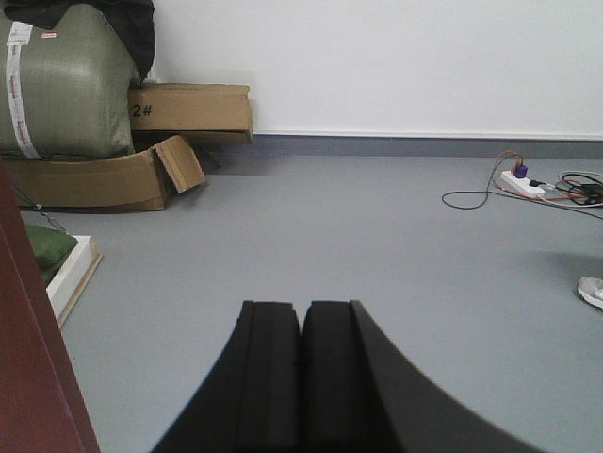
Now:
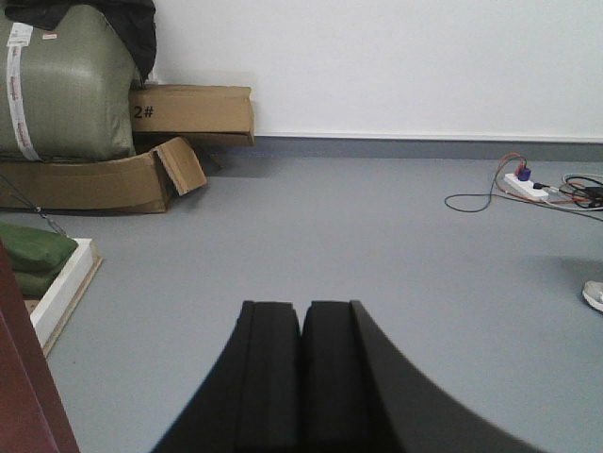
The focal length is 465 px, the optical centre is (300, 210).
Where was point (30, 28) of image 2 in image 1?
[30, 27]
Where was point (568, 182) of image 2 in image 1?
[564, 179]
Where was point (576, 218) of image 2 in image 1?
[572, 215]
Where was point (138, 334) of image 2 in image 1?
[138, 330]
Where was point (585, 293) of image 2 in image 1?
[580, 288]
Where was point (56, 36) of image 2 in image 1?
[55, 35]
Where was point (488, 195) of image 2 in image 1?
[485, 193]
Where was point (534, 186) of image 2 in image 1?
[531, 183]
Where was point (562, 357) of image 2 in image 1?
[557, 351]
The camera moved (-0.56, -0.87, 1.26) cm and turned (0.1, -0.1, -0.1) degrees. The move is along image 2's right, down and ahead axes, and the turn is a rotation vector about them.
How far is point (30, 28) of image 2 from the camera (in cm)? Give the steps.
In image 1: (30, 27)
Lens distortion: small
Corrected for the turn = (30, 27) rotated by (-0.1, 0.1, 0.1) degrees = (32, 28)
Disparity in x = 32 - 30 = 2 px, too small to triangulate
Depth: about 169.4 cm
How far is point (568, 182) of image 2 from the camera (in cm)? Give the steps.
In image 1: (564, 179)
Lens distortion: small
Corrected for the turn = (564, 179) rotated by (-0.1, 0.1, 0.1) degrees = (565, 180)
Disparity in x = 565 - 568 = -3 px, too small to triangulate
Depth: about 217.4 cm
